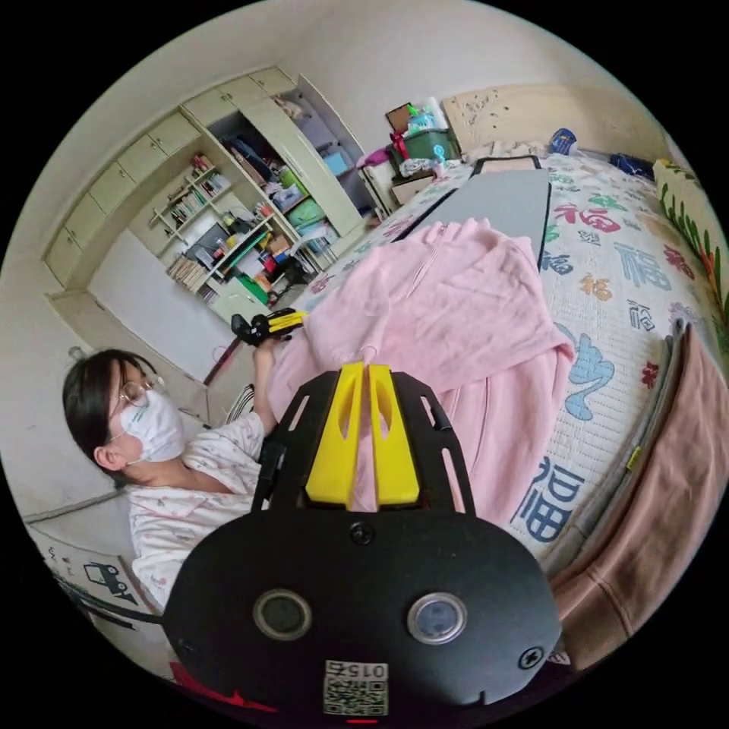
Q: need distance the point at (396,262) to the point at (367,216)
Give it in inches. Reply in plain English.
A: ~117.3 in
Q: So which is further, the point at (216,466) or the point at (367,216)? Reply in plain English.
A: I'd go with the point at (367,216).
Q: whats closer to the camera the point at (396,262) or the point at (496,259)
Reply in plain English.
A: the point at (496,259)
